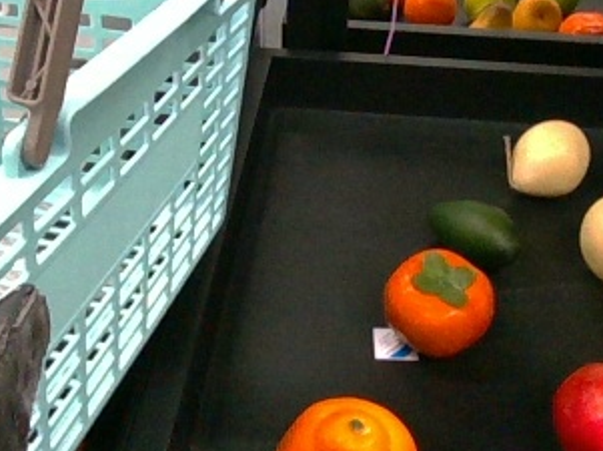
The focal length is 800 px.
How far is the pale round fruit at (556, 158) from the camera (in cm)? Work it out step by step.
Real size ≈ 8.1 cm
Opposite edges: (507, 162), (588, 156)
Size in the image = √((588 − 507)² + (162 − 156)²) = 81 px
Depth = focal length × real size ÷ size in the image = 800 × 8.1 ÷ 81 = 80.0 cm
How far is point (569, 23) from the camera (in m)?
1.126
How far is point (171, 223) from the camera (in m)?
0.414
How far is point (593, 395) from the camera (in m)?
0.524
